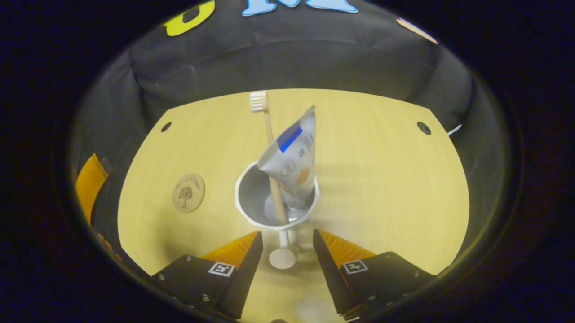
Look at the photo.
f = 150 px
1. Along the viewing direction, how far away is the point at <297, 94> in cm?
39.6 cm
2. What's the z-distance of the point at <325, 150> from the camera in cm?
27.5 cm
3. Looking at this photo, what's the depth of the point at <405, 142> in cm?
26.2 cm
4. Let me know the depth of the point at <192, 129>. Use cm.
35.3 cm
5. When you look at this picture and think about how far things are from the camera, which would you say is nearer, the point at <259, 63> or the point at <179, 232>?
The point at <179, 232>
